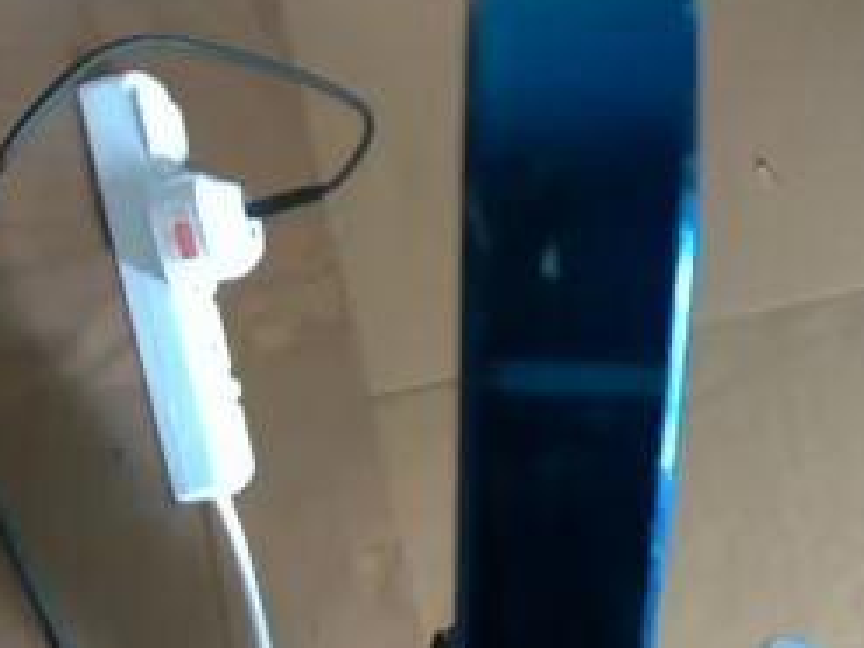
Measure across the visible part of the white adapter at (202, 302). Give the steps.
Physical size ≈ 20.5 cm
Edges: (149, 77), (245, 483)
Apparent size = √((245 − 149)² + (483 − 77)²) = 417 px
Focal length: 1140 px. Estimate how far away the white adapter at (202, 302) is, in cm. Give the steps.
Depth = focal length × physical size / apparent size = 1140 × 20.5 / 417 = 56.0 cm
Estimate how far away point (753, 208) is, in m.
0.92
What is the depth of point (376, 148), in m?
0.96
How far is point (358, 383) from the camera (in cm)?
95.0
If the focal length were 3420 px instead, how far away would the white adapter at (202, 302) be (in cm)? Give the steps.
Depth = focal length × physical size / apparent size = 3420 × 20.5 / 417 = 168.1 cm
